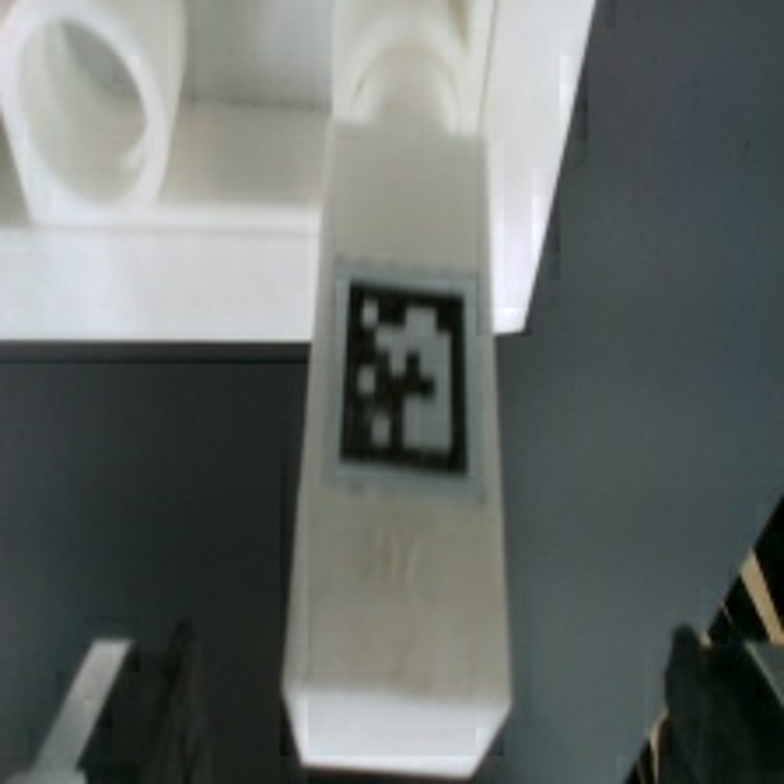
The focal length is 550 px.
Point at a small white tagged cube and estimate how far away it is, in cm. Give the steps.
Location: (397, 642)
Edges: (306, 451), (498, 451)
Size in the image = 498 - 306 = 192 px
Physical size: about 3.2 cm
Distance = focal length * physical size / size in the image = 550 * 3.2 / 192 = 9.2 cm
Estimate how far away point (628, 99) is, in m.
0.158
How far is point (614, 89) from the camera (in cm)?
15.6
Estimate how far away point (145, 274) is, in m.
0.135
